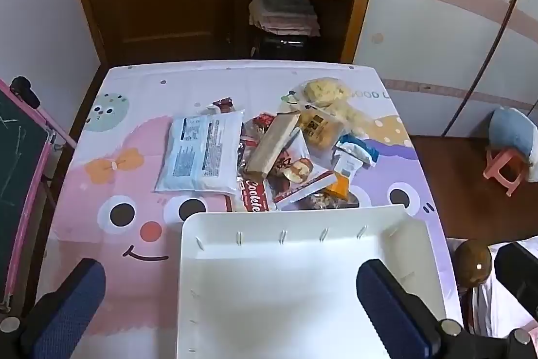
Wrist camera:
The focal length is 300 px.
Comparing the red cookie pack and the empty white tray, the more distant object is the red cookie pack.
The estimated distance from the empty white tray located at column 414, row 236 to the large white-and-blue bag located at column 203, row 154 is 13.2 inches.
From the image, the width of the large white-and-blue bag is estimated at 4.6 inches.
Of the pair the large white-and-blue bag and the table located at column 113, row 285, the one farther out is the large white-and-blue bag.
